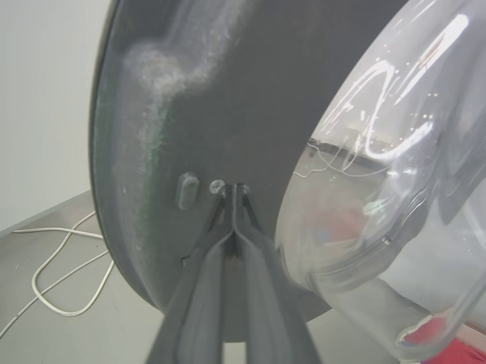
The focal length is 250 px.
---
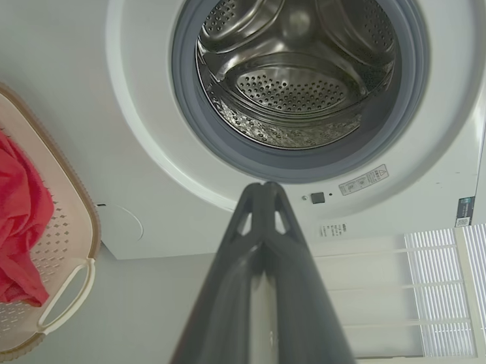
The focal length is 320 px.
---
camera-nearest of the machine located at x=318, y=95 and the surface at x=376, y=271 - The machine located at x=318, y=95
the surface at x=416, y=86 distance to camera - 39.6 cm
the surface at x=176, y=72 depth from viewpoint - 45.0 cm
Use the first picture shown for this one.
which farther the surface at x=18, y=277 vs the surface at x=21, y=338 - The surface at x=18, y=277
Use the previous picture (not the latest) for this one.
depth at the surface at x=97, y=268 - 69.3 cm
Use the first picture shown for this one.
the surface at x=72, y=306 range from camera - 60.8 cm
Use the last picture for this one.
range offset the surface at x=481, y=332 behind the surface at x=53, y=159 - 112.8 cm
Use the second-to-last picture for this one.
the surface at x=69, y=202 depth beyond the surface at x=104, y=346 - 38.0 cm
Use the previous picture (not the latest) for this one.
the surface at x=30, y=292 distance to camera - 64.3 cm
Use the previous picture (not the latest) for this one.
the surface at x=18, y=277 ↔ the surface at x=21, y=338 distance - 19.9 cm
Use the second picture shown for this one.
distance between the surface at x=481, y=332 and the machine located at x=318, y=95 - 170.4 cm
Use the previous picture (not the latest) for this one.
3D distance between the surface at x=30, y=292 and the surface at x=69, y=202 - 35.8 cm
